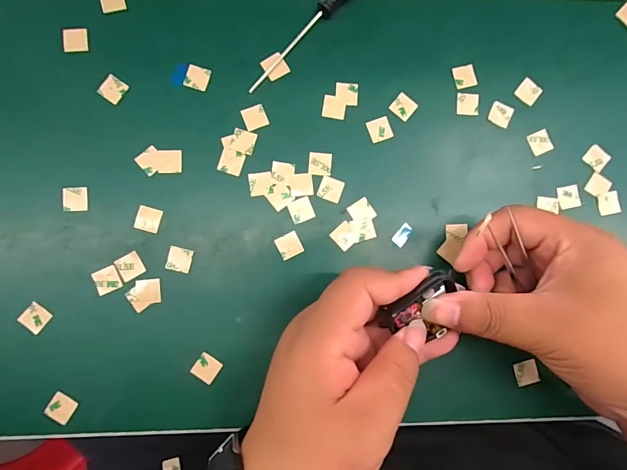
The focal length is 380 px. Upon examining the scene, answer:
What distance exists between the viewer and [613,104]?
10.80 inches

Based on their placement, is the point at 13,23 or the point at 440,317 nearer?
the point at 440,317

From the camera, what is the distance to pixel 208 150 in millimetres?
251

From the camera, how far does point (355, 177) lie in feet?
0.85

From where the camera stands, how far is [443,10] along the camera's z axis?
0.882ft

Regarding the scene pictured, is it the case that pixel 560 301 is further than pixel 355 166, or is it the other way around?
pixel 355 166

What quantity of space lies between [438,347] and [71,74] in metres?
0.29

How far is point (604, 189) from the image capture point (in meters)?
0.27

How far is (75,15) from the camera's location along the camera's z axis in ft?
0.83

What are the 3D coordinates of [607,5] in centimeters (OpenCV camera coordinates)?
(21.6, -16.9, 28.0)

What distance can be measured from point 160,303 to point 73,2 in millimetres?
211

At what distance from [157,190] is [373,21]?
0.19 meters

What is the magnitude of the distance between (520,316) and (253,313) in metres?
0.15

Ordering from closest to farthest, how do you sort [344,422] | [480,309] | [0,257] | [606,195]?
[344,422], [480,309], [0,257], [606,195]

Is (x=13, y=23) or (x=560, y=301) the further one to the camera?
(x=13, y=23)

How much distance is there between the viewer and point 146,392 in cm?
23.9

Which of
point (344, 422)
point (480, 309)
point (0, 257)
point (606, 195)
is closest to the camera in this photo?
point (344, 422)

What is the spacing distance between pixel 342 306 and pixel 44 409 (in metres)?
0.20

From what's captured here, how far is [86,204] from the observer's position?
0.24 m

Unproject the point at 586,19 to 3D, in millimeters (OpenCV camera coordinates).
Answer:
(199, -157, 277)

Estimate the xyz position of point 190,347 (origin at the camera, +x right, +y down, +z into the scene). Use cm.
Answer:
(-7.9, 7.2, 24.2)

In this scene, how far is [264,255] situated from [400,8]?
19.6 cm

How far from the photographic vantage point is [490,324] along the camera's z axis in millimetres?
196
